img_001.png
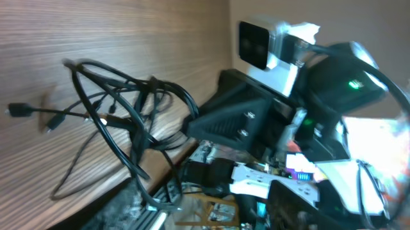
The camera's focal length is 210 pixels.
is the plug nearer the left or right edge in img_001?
Left
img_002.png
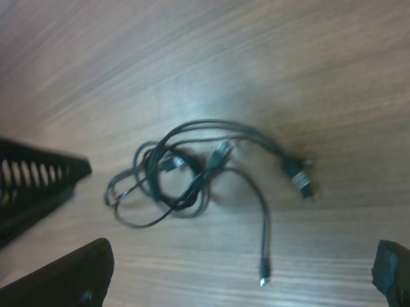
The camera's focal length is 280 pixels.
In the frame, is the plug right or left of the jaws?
Right
